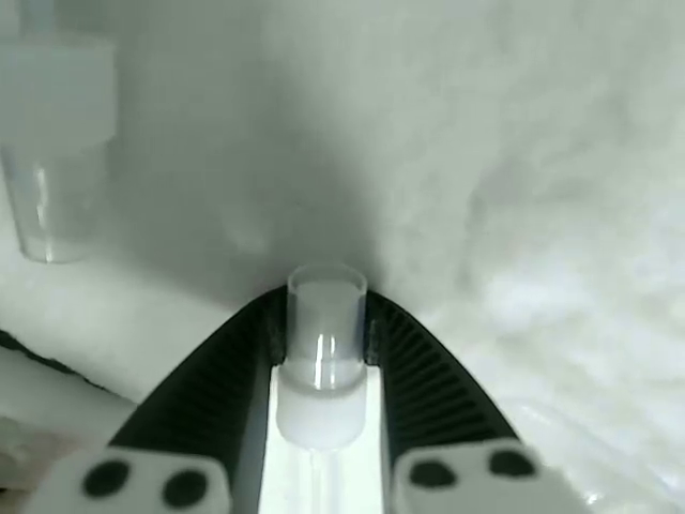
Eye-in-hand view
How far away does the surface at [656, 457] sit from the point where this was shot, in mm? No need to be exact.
149 mm, roughly.
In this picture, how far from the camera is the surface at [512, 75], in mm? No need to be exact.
Approximately 102 mm.
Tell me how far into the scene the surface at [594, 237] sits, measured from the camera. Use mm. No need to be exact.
It's roughly 118 mm from the lens.
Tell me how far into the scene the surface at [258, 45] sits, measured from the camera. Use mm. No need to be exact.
Depth: 104 mm.
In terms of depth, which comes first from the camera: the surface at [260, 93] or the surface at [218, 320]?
The surface at [260, 93] is the nearer one.
